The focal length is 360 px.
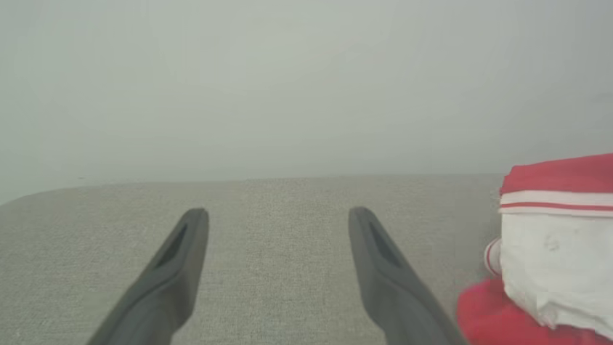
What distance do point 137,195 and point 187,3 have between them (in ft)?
0.96

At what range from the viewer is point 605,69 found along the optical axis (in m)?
0.59

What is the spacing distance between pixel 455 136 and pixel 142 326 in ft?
2.08

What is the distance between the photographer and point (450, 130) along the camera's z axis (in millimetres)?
619

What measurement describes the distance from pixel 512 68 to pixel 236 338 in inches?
22.93

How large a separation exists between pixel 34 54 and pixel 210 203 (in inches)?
16.30

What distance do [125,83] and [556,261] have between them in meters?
0.60

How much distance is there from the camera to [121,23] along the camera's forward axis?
0.53 m

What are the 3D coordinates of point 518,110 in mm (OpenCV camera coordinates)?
(355, -103, 609)

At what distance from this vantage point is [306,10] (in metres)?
0.53

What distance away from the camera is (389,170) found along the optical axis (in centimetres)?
64.0

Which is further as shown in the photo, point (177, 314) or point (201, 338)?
point (201, 338)

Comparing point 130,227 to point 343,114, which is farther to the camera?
point 343,114

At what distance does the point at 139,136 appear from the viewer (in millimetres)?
603

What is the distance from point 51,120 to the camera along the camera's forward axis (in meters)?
0.59

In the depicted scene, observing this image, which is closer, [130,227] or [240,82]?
[130,227]

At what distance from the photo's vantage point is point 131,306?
69 millimetres

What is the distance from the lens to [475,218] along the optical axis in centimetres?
36.3

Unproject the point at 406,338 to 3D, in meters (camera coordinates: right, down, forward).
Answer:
(0.019, 0.032, 0.067)

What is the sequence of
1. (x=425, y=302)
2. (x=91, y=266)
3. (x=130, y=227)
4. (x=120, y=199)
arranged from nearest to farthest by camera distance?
(x=425, y=302)
(x=91, y=266)
(x=130, y=227)
(x=120, y=199)

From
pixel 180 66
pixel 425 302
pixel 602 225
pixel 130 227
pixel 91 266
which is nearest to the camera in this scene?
pixel 425 302

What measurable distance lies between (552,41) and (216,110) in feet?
1.77

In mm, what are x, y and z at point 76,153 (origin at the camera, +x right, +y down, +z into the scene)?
(-409, -34, 612)
